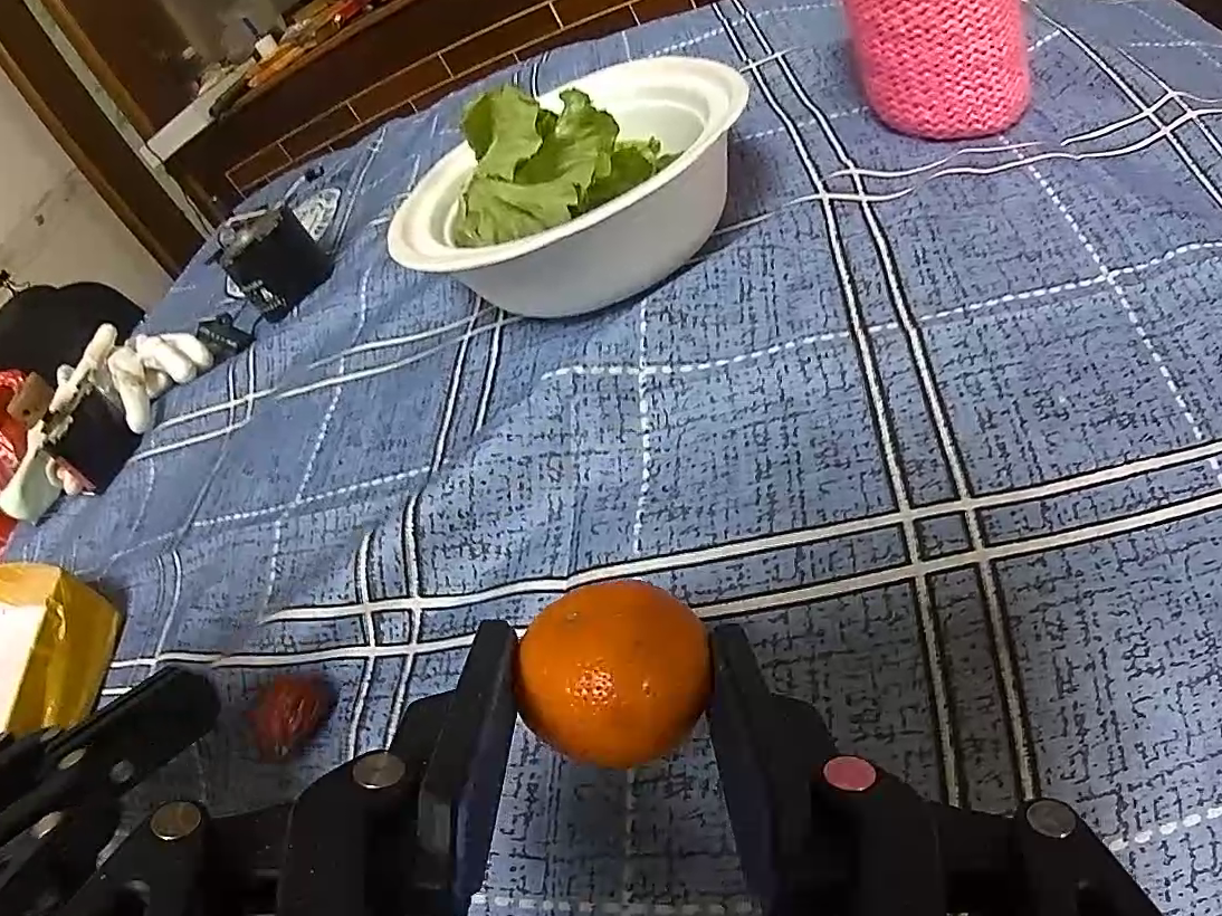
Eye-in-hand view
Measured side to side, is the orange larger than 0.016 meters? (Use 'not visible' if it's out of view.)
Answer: yes
